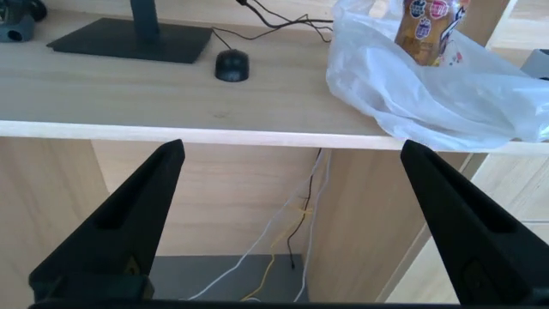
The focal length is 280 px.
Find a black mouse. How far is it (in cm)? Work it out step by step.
Pixel: (232, 65)
Edges: (215, 65), (249, 65)
Apparent size = 249 − 215 = 34 px
Real size ≈ 4.9 cm
Distance from the camera = focal length × real size / apparent size = 280 × 4.9 / 34 = 40.4 cm
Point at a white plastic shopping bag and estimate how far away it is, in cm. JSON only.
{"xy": [430, 94], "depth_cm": 27.3}
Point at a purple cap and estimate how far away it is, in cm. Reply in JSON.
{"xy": [431, 29], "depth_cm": 30.7}
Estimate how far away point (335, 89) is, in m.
0.369
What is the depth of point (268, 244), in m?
1.142
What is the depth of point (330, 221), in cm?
85.8
